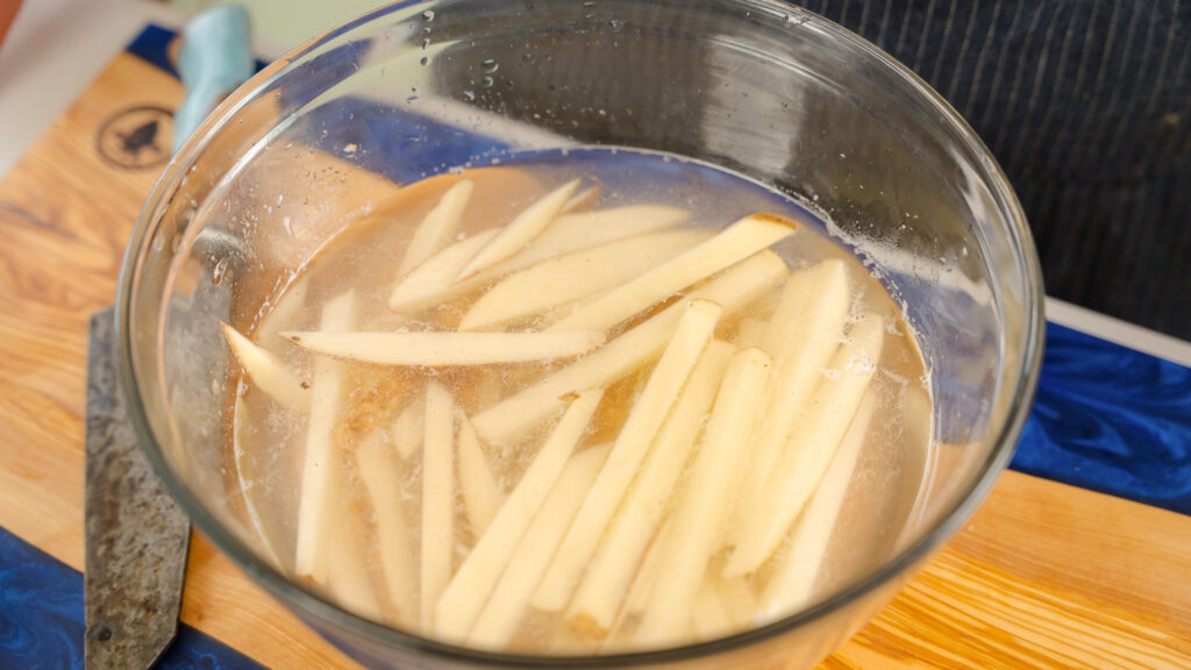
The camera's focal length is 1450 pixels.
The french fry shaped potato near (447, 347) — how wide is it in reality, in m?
0.008m
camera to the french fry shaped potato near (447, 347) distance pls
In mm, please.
383mm
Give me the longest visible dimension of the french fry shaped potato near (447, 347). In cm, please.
8.3cm
